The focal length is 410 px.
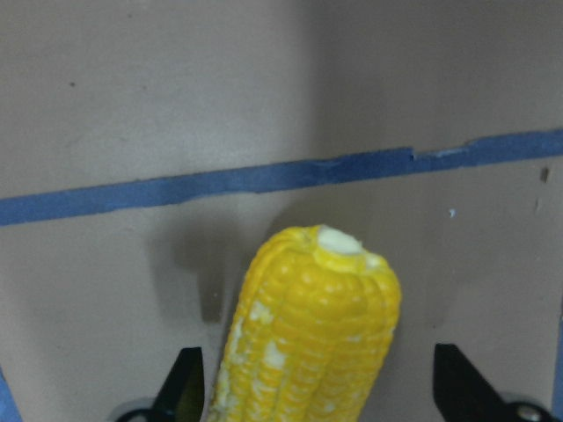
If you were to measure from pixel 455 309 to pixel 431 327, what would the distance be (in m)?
0.013

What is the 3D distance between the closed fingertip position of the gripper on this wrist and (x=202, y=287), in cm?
5.3

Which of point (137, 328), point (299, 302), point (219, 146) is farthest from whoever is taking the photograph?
point (137, 328)

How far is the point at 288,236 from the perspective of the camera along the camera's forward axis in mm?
136

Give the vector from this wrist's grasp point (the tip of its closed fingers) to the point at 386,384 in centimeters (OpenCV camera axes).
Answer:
(3.4, 2.0, 2.3)

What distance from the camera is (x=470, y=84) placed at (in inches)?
5.59

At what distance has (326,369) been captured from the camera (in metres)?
0.131

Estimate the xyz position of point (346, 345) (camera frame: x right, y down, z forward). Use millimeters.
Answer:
(19, 43, 127)

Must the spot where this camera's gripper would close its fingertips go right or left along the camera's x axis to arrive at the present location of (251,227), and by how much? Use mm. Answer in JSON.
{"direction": "left", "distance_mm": 25}

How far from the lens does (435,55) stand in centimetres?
13.9

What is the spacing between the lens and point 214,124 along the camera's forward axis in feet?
0.474

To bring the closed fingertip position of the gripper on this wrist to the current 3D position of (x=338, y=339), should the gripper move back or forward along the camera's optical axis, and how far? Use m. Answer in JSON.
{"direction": "back", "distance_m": 0.034}

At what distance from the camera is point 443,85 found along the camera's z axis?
14.2 cm

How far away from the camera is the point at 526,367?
18.1 centimetres

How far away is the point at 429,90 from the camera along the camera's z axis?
0.468 feet

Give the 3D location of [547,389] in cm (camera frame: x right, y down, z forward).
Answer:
(12.1, 8.3, 18.6)

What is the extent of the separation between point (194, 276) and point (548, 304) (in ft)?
0.486

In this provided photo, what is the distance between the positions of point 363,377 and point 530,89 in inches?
4.55

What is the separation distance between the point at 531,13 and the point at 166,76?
125mm

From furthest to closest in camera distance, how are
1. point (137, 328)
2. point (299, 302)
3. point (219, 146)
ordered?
point (137, 328)
point (219, 146)
point (299, 302)

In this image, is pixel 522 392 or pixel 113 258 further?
pixel 522 392

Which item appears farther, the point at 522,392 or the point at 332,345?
the point at 522,392

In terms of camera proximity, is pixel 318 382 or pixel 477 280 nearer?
pixel 318 382

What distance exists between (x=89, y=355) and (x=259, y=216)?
9.8cm

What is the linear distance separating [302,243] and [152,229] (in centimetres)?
6.2

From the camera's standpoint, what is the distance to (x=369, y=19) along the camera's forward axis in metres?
0.135

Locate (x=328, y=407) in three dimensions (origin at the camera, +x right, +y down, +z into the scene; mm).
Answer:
(15, 67, 139)
